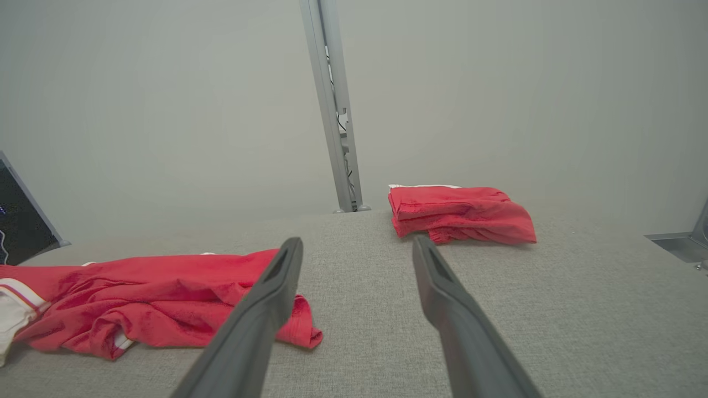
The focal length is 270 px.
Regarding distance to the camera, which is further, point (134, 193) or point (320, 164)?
point (134, 193)

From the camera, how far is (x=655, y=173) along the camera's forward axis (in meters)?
0.663

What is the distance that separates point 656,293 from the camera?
0.744 ft

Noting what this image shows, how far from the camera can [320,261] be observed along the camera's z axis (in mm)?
326

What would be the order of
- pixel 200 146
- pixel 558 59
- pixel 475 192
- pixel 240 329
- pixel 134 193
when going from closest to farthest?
pixel 240 329, pixel 475 192, pixel 558 59, pixel 200 146, pixel 134 193

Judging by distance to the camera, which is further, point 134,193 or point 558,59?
point 134,193

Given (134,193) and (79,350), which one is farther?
(134,193)

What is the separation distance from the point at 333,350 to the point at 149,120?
0.782m

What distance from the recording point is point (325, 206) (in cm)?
77.5

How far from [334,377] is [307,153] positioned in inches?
23.35

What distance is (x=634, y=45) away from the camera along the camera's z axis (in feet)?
1.771

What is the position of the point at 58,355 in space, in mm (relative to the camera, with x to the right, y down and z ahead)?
(-284, 129, 246)

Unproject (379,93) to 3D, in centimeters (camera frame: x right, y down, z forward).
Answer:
(6.2, -30.0, 63.5)

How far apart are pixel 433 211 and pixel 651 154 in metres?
0.754

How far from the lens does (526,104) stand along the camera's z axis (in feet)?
2.030

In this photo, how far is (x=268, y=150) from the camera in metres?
0.705

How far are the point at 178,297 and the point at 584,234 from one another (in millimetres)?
452

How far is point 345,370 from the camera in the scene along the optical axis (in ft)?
0.654

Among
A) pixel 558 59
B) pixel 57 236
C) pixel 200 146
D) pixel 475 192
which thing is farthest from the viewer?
pixel 57 236

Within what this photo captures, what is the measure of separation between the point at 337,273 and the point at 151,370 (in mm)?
182

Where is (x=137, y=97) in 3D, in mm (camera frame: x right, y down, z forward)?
(-537, -310, 660)

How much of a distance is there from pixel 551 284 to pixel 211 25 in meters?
0.771

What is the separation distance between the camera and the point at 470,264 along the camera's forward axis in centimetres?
28.7
